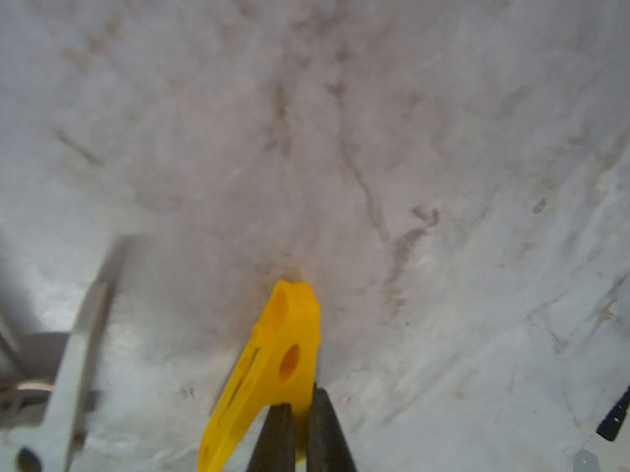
[request] The gripper should point straight at the pale grey clothespin @ (61, 385). How far must it move in each in-plane direction (inches)?
[reply] 1.9 left, 1.3 up
[request] How far is the yellow clothespin @ (262, 375) from the fingertips, broken down into sideways, up-down and forward-back (inches)?
[reply] 0.4 left, 0.9 up, 0.4 back
[request] What's the depth of the pale grey clothespin @ (61, 385) in this frame (inches)? Digits only.
[reply] 2.5
